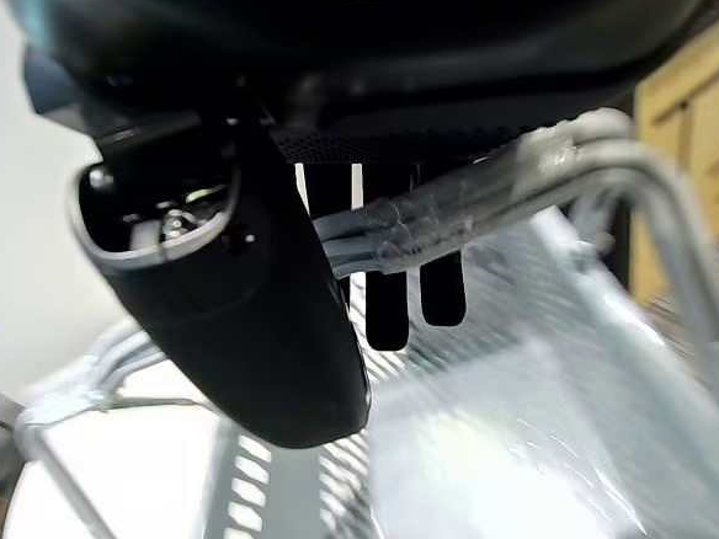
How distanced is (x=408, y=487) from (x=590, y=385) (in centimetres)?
16.9

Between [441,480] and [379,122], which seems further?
[441,480]

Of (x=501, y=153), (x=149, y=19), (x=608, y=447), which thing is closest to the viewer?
(x=149, y=19)

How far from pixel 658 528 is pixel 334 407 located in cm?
27.4

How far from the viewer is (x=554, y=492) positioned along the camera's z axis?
0.266 metres

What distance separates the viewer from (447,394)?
0.352m

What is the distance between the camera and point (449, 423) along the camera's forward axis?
13.20 inches

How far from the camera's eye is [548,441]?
0.936 feet

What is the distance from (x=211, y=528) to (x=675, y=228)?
0.879 ft

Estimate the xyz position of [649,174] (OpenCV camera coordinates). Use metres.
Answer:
(0.066, -0.022, 0.086)

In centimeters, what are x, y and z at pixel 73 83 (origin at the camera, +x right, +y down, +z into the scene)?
(-3.8, -2.5, 4.9)

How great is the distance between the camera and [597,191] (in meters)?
0.084

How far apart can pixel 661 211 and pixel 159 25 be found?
10.7 cm

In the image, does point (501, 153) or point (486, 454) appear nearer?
point (501, 153)

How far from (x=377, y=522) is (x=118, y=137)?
1.132 feet

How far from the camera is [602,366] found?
0.788ft

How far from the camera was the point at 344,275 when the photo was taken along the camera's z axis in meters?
0.094

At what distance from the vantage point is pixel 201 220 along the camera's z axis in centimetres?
4.9

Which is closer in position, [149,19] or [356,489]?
[149,19]

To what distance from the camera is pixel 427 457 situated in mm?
324

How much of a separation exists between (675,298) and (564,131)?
53 mm

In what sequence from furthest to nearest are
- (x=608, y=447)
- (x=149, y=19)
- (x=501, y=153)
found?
1. (x=608, y=447)
2. (x=501, y=153)
3. (x=149, y=19)

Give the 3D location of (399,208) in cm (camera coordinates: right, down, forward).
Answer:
(0.9, -1.4, 8.3)
